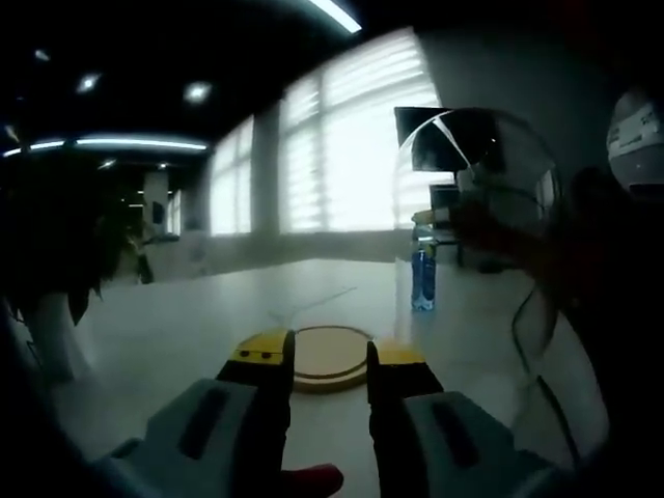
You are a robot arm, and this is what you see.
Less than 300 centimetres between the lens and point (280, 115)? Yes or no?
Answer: yes
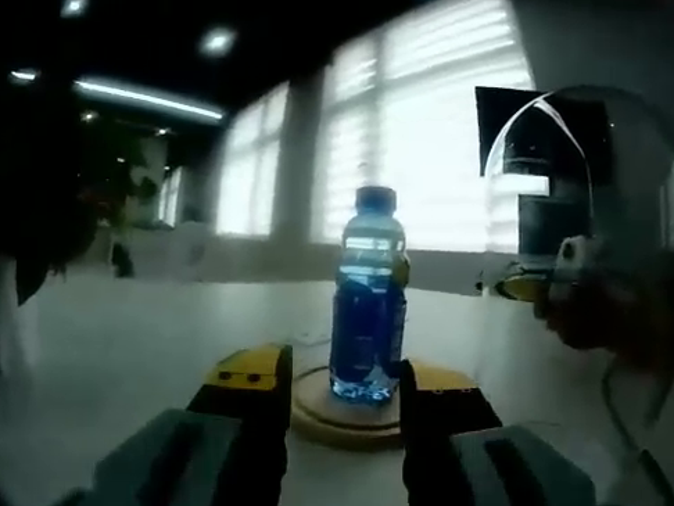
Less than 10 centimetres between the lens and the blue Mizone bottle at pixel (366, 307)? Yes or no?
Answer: no
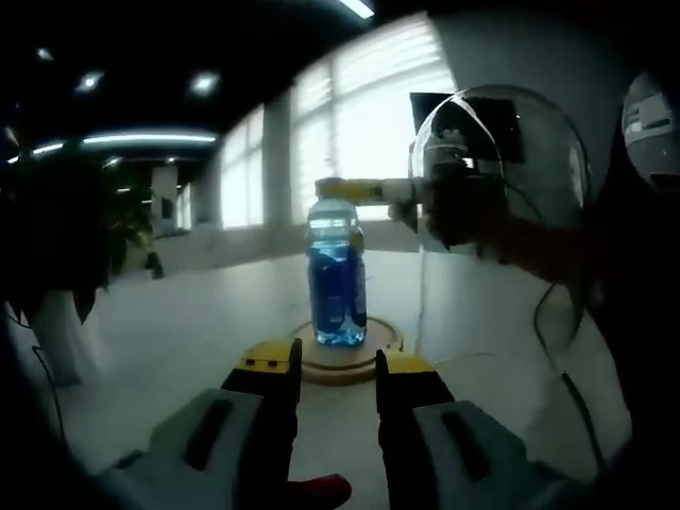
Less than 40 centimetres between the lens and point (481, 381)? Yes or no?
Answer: yes
